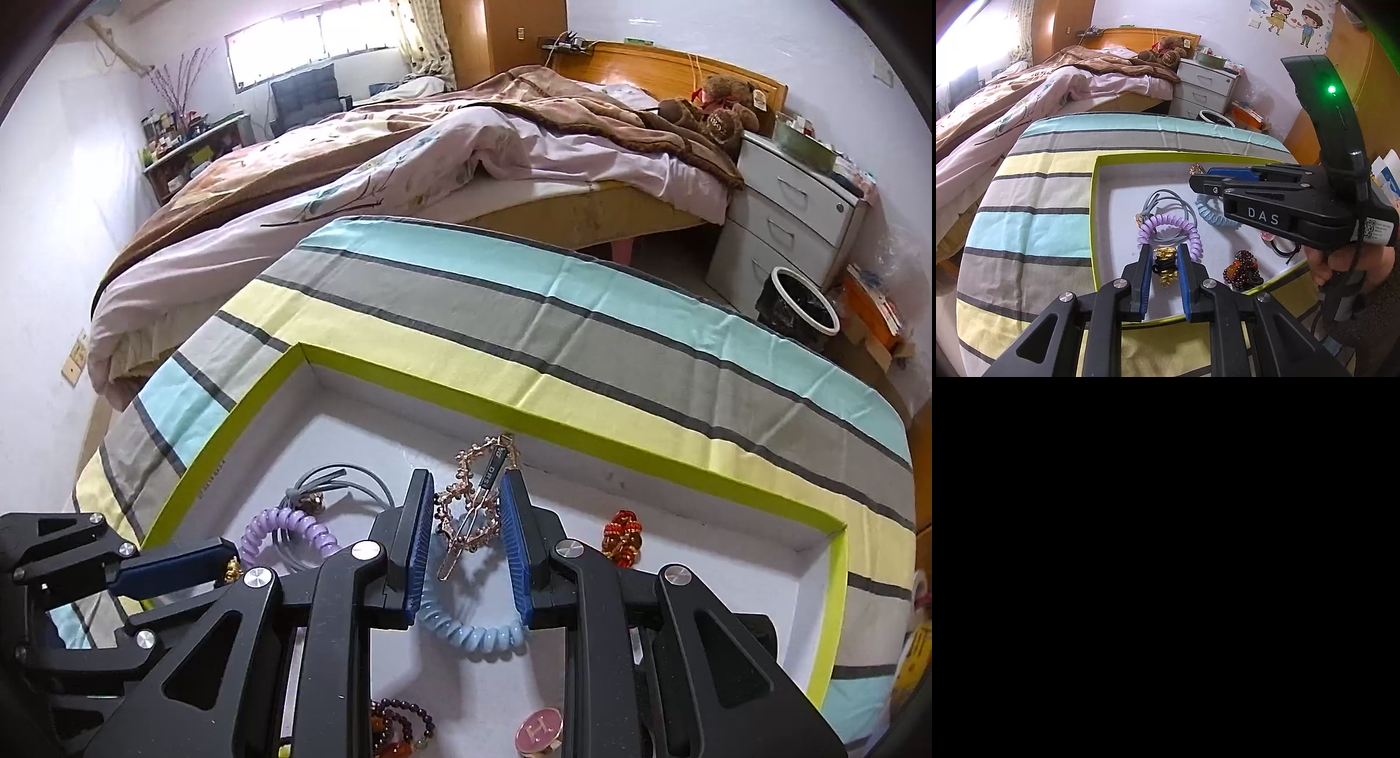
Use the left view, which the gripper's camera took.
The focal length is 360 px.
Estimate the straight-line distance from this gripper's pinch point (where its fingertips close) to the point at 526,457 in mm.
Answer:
29

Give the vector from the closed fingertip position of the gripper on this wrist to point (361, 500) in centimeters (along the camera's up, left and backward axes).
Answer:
(-1.0, 4.5, -1.5)

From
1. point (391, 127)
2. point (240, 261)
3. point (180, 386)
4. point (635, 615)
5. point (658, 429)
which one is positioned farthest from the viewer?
point (391, 127)

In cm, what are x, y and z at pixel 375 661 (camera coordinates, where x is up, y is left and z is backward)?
(-10.0, 3.2, -10.2)

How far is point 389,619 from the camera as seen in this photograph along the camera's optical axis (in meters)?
0.066

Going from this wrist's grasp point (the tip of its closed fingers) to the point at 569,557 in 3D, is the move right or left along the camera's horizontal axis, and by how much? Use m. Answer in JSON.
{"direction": "right", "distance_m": 0.024}

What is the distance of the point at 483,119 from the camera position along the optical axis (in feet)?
1.685

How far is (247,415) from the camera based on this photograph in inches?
5.86

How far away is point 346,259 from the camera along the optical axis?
26.9 centimetres

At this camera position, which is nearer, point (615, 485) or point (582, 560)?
point (582, 560)

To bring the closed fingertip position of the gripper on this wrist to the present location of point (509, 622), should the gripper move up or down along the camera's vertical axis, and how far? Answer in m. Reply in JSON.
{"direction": "down", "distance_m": 0.047}

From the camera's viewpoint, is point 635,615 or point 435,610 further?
point 435,610

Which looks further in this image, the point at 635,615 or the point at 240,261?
the point at 240,261

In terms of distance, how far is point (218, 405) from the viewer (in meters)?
0.186

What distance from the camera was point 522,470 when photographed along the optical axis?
14.5 cm

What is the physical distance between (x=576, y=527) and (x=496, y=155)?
0.678 m

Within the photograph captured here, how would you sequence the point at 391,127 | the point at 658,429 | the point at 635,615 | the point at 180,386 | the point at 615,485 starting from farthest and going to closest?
the point at 391,127 > the point at 180,386 > the point at 658,429 > the point at 615,485 > the point at 635,615

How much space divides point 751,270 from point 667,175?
0.454m

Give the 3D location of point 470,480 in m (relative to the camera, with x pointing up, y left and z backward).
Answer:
(-0.035, -0.003, -0.140)

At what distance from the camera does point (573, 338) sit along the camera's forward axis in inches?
7.59

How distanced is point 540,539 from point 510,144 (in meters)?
0.712

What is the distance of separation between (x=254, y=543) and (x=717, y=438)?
0.218 metres

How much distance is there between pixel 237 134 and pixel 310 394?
101.55 inches

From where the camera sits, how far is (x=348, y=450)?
161 mm

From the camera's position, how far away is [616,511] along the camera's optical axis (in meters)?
0.129

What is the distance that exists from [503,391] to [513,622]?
0.348 ft

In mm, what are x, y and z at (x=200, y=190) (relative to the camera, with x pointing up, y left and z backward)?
(563, 737, -681)
